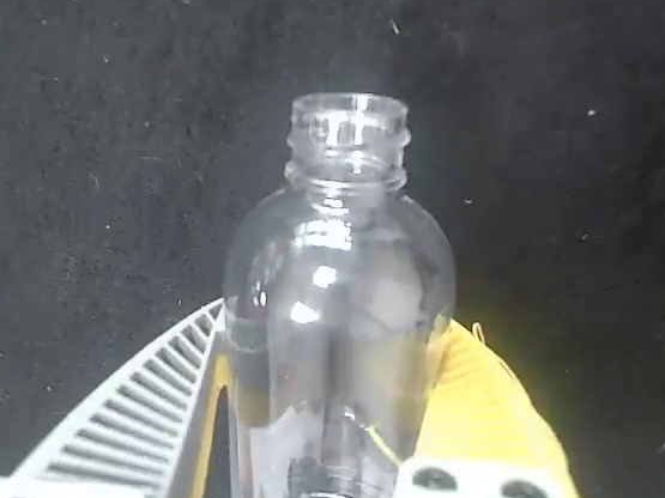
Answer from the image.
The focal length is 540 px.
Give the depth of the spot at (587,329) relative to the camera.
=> About 130 mm
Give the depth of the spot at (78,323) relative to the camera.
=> About 151 mm
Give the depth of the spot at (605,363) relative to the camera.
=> About 132 mm
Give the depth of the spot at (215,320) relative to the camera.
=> About 116 mm
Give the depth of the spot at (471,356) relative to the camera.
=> About 110 mm
